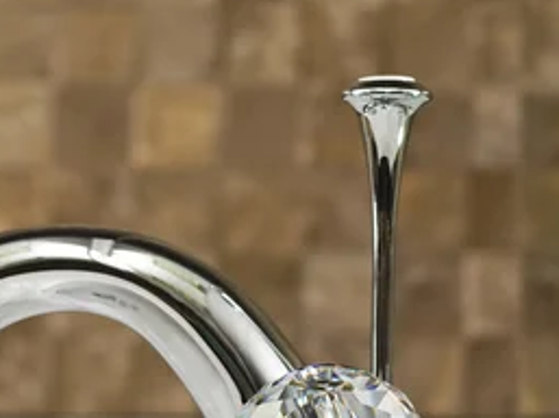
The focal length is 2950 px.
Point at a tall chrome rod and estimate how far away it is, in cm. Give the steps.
Pixel: (383, 188)
Edge pixels: (381, 379), (388, 77)
Size in pixels = √((388 − 381)² + (379 − 77)²) = 302 px
True size ≈ 7.5 cm
Distance = focal length × true size / size in pixels = 2950 × 7.5 / 302 = 73.3 cm
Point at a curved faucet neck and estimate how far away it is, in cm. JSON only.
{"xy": [42, 286], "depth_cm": 73.8}
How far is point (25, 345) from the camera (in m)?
0.97
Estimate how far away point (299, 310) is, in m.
0.97
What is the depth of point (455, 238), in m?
0.97
